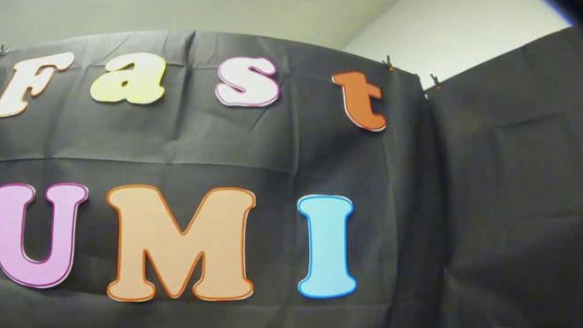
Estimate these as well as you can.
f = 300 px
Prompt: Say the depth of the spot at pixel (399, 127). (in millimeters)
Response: Maybe 1080 millimeters.

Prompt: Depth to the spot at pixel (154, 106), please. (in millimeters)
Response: Roughly 796 millimeters from the viewpoint.

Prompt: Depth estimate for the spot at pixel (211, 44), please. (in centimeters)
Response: That's 99.5 centimeters.

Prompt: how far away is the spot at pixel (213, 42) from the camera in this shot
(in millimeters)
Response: 1002 millimeters or so.

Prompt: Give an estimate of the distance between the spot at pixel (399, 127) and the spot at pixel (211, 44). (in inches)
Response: I get 29.2 inches.

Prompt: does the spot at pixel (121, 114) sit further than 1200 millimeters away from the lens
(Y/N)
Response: N

